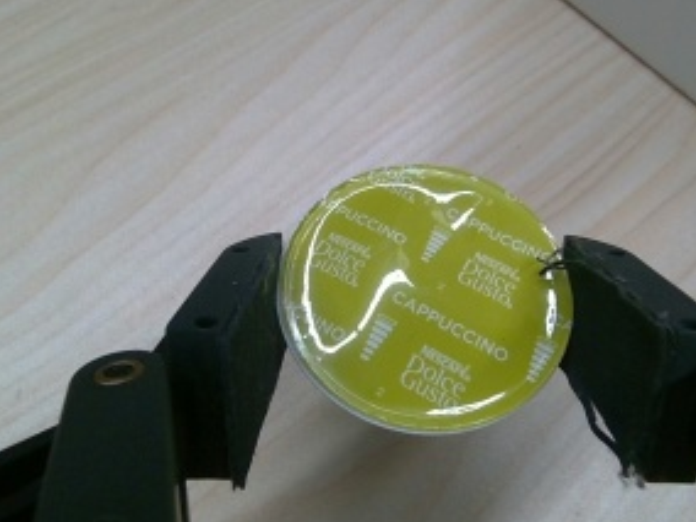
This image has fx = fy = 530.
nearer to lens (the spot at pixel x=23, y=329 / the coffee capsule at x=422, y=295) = the coffee capsule at x=422, y=295
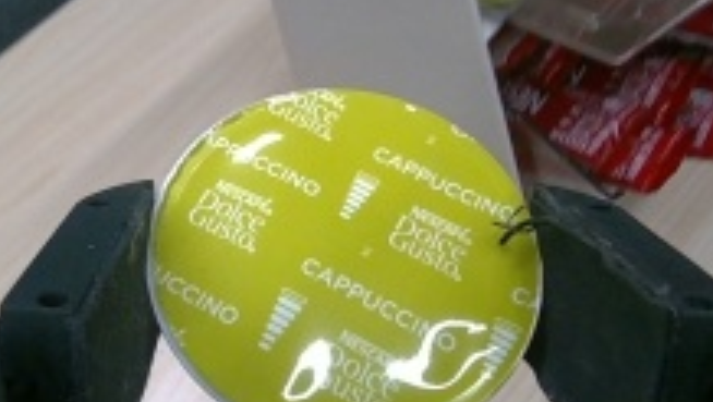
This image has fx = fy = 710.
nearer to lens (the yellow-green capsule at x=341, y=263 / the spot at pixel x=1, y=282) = the yellow-green capsule at x=341, y=263
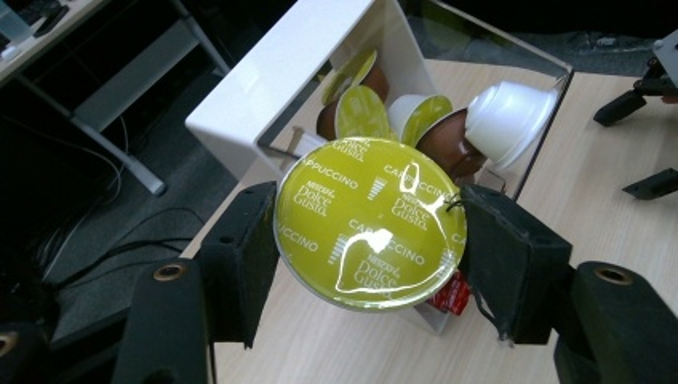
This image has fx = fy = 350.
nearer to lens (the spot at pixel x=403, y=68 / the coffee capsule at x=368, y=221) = the coffee capsule at x=368, y=221
